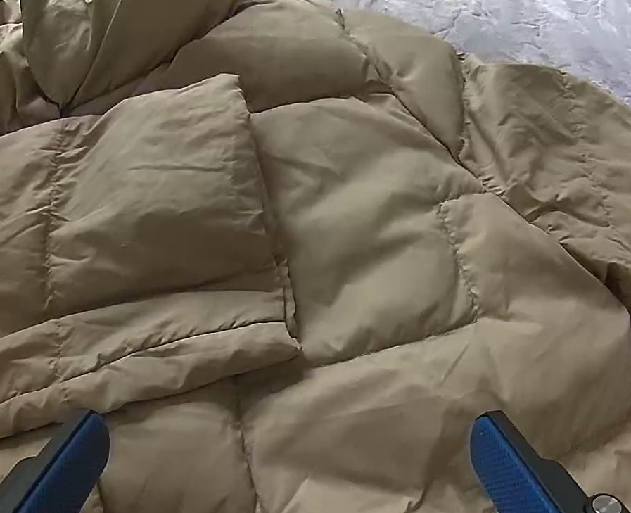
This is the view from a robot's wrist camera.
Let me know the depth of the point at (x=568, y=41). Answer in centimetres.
About 31.1 cm
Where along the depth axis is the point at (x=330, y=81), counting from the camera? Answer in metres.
About 0.211 m
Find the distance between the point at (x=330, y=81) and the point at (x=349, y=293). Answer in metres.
About 0.111 m
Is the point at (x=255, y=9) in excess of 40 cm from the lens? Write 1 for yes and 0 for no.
0
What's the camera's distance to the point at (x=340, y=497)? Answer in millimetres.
About 135 mm
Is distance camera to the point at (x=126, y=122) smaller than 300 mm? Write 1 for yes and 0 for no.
1
